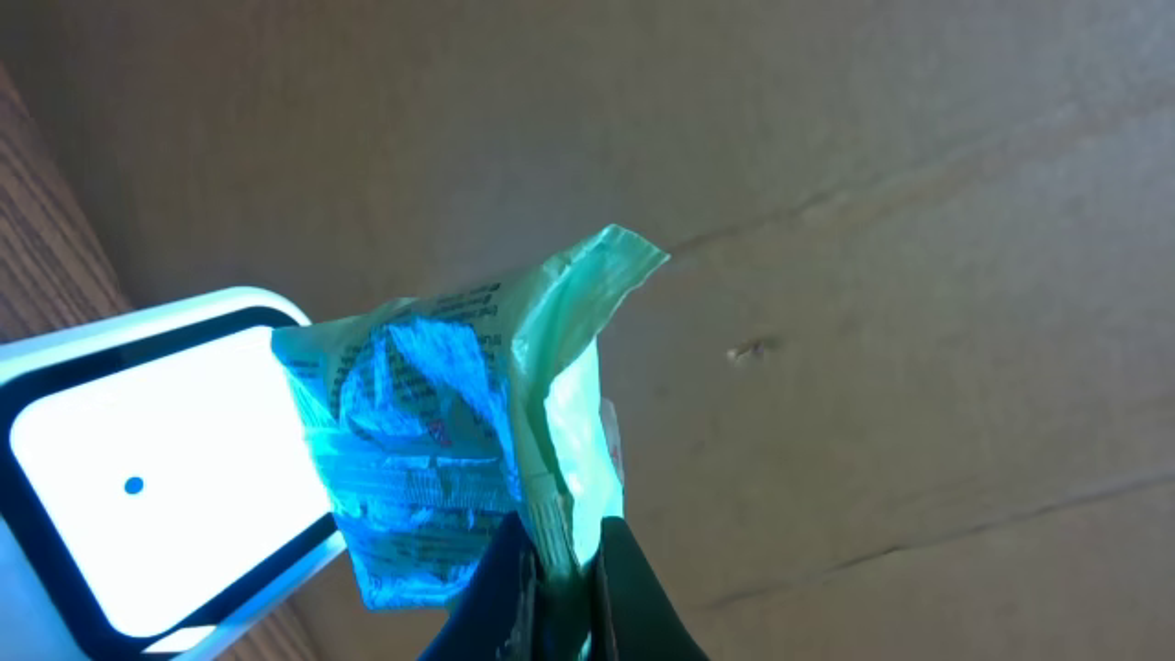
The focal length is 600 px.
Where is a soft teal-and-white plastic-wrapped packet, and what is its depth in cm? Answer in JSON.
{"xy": [447, 384], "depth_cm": 10.1}
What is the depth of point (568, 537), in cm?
8.1
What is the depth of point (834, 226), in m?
0.21
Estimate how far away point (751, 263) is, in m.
0.22
